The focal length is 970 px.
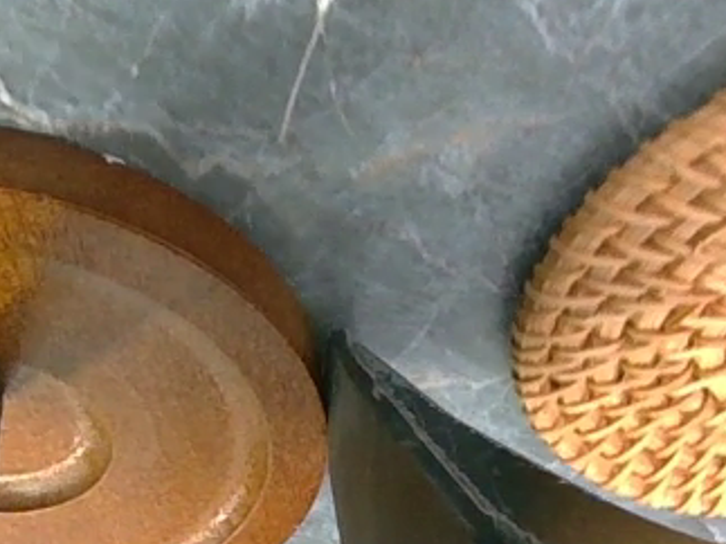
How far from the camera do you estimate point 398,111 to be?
0.126 meters

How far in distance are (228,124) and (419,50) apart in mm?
25

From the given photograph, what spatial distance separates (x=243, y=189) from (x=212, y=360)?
0.026m

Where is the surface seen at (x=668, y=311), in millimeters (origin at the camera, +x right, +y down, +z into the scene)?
(42, 5, 147)

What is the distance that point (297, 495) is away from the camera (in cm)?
16.1

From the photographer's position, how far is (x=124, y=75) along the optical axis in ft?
0.383

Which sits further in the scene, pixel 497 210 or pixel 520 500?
pixel 497 210

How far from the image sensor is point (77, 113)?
0.120 meters

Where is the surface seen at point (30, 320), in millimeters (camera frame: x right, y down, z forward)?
(-47, 7, 132)

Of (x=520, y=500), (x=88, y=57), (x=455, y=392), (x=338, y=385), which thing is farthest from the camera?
(x=455, y=392)

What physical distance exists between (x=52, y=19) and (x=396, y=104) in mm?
44

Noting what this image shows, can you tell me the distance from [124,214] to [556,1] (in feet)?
0.189

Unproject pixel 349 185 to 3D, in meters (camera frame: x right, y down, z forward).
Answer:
(-0.002, -0.012, 0.133)

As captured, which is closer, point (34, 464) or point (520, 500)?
point (520, 500)

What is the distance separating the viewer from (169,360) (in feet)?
0.457

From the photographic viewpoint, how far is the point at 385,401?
0.379 feet

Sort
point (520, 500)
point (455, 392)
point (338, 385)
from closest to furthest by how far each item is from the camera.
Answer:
point (520, 500) → point (338, 385) → point (455, 392)

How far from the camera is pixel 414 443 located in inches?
4.04

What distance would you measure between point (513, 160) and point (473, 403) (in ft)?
0.162

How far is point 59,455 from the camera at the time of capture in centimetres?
15.2

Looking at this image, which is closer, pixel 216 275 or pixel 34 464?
pixel 216 275

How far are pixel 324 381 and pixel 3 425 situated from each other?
5.1 centimetres

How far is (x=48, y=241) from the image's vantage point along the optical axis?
121mm
